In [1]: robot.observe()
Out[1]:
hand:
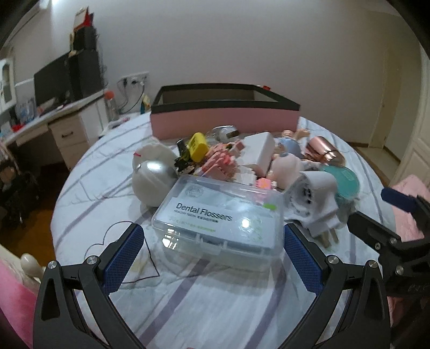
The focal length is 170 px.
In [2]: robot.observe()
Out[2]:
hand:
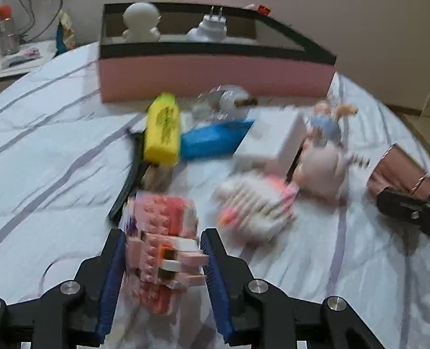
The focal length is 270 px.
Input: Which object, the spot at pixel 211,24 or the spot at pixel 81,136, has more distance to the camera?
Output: The spot at pixel 211,24.
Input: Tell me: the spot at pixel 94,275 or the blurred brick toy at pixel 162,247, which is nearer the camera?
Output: The spot at pixel 94,275.
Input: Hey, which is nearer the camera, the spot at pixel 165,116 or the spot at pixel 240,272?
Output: The spot at pixel 240,272.
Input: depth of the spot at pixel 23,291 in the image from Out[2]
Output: Around 0.101 m.
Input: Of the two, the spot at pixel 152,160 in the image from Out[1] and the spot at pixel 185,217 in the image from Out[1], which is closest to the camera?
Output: The spot at pixel 185,217 in the image from Out[1].
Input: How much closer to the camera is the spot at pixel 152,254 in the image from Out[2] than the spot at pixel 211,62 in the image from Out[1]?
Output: 1.013 m.
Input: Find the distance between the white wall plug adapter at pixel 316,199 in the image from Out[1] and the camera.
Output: Around 0.109 m.
